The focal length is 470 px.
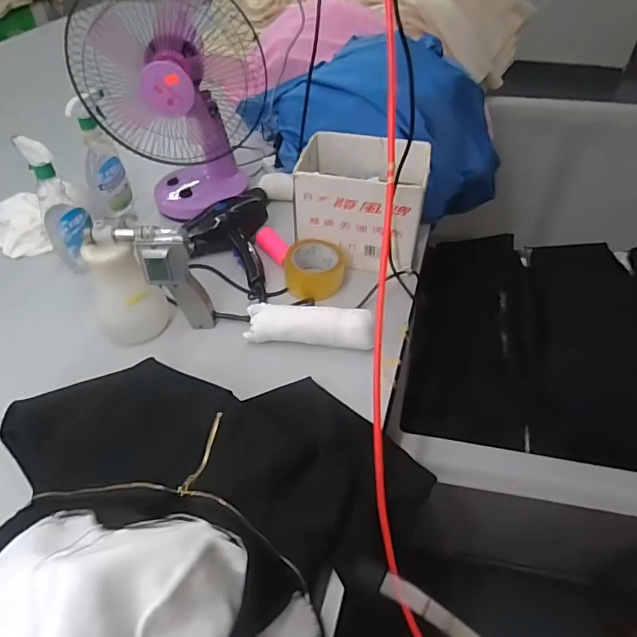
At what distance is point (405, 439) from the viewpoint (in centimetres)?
76.2

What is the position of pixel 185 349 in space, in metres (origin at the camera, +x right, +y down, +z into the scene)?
(-0.214, 0.049, 0.761)

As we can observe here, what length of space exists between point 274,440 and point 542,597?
90.7 cm

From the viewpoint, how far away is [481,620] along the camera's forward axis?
44.42 inches

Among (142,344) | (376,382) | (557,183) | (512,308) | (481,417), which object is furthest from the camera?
(557,183)

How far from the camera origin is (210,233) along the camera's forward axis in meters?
0.92

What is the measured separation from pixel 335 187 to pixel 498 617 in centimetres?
105.8

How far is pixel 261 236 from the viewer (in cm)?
92.7

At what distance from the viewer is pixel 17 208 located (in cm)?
95.4

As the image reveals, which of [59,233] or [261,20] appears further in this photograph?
[261,20]

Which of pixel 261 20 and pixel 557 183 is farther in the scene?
pixel 557 183

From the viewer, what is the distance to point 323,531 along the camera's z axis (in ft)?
1.66

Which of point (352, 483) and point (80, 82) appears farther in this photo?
point (80, 82)

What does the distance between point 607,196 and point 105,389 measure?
2296 millimetres

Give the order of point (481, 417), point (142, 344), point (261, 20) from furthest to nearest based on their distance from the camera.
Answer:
point (261, 20) > point (481, 417) > point (142, 344)

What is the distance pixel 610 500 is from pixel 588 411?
19.8cm

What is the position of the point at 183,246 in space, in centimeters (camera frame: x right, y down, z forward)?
(-19.7, -10.4, 68.8)

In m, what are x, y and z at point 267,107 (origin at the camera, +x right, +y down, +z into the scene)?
(-0.132, -0.547, 1.227)

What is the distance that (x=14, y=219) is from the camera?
946mm

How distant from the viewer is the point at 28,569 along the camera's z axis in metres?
0.35

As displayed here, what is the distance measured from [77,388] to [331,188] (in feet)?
1.63

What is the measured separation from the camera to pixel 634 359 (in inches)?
35.16

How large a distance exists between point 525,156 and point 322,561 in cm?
177.7
